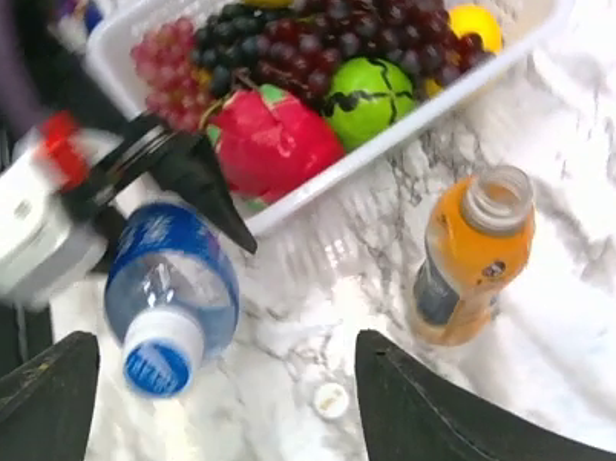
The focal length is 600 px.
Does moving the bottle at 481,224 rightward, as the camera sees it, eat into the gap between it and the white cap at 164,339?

No

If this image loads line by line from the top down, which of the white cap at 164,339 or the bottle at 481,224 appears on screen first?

The bottle

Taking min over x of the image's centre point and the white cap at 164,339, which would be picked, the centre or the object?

The object

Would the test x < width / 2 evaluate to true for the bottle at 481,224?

No

